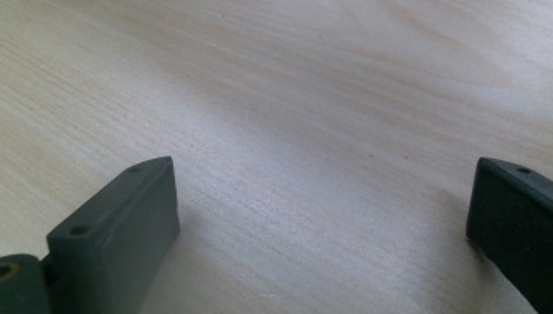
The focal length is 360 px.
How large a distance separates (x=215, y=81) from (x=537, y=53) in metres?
0.120

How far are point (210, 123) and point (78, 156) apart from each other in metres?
0.043

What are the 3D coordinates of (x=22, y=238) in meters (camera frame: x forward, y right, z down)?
(0.104, -0.072, 0.023)

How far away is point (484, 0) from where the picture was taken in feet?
0.472

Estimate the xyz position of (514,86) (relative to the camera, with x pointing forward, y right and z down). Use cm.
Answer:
(12.3, 8.4, -2.5)

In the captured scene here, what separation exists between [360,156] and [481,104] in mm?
48

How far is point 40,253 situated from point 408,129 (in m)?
0.115

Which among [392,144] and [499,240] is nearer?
[499,240]

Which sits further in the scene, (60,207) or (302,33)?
(302,33)

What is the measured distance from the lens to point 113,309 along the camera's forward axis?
0.062 metres

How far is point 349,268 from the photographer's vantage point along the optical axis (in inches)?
3.80

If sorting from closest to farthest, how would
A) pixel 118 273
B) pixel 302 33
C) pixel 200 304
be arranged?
pixel 118 273 < pixel 200 304 < pixel 302 33

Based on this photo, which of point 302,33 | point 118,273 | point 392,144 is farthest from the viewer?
point 302,33

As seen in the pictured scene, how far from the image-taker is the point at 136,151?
0.382 feet

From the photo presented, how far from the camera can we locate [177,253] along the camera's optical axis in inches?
3.96

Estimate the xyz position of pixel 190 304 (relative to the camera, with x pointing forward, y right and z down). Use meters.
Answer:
(0.094, -0.022, 0.038)

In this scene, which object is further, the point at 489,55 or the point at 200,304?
the point at 489,55

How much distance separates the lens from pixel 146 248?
0.243 feet

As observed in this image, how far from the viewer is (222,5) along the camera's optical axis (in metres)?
0.147

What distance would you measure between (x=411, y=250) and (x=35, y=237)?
0.349ft

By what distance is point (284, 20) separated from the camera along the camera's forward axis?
14.2 centimetres

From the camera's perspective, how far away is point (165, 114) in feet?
0.402

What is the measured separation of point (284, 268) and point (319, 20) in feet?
0.315
